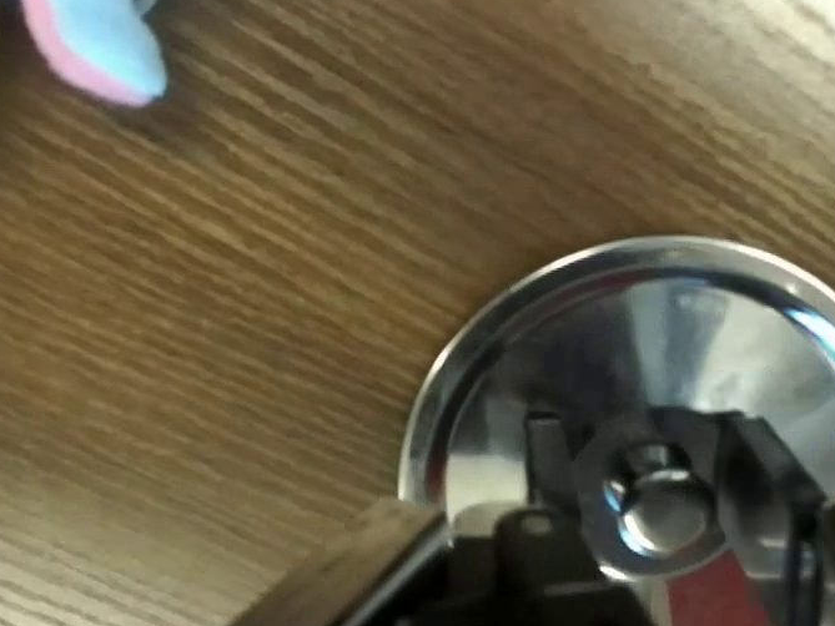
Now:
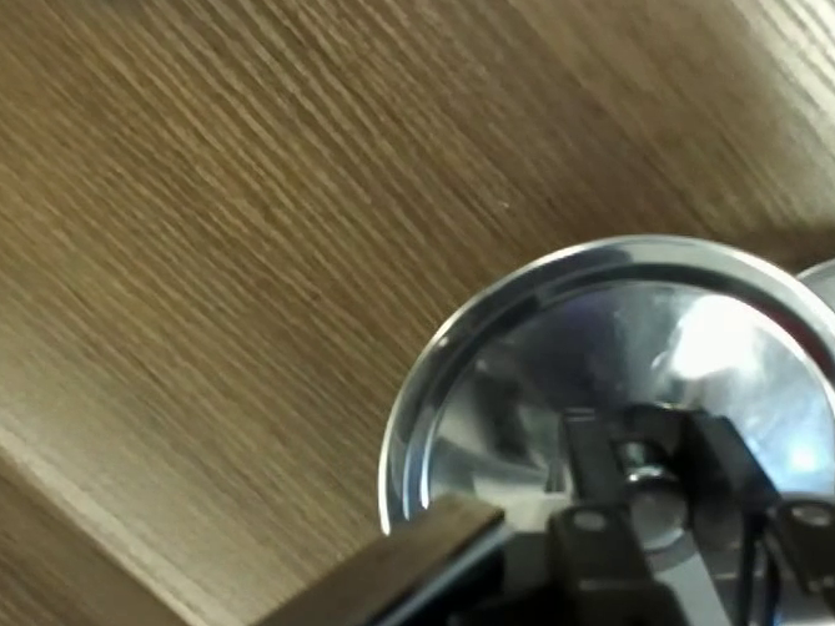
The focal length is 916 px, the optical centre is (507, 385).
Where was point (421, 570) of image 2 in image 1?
on the gripper
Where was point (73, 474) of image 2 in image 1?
out of view
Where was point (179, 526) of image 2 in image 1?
out of view
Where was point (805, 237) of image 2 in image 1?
out of view
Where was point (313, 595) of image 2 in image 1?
on the gripper
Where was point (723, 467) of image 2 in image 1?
on the gripper
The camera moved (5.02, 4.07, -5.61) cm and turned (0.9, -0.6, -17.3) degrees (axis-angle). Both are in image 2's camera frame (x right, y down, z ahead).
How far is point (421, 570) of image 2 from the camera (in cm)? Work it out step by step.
Match in image 1: it moves with the camera, so can't triangulate
Estimated depth ≈ 11.3 cm
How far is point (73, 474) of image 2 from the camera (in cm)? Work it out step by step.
Match in image 1: out of view, so can't triangulate
Estimated depth ≈ 25.5 cm
